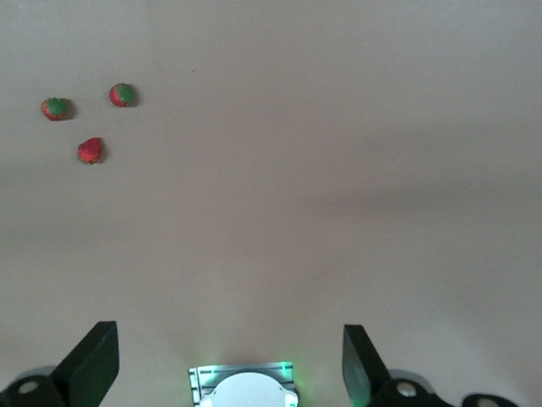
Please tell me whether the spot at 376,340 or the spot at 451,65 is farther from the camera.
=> spot at 376,340
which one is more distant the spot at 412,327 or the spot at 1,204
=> spot at 412,327
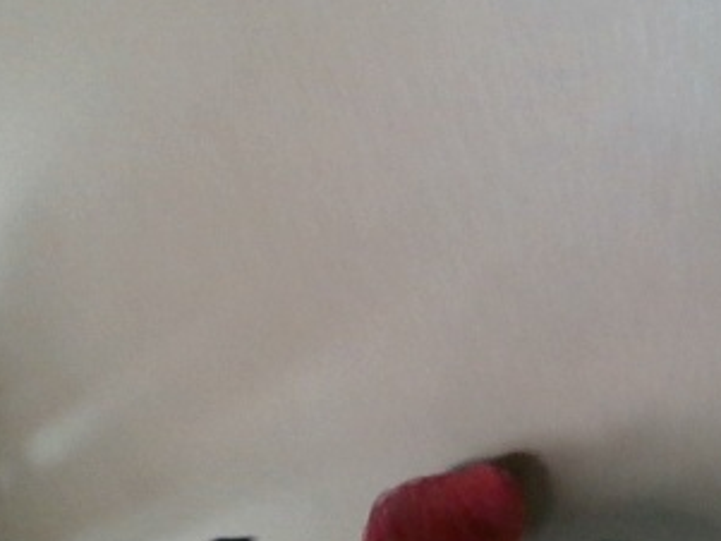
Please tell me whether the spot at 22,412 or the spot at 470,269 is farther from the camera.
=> spot at 22,412
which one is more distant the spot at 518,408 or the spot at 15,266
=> spot at 15,266
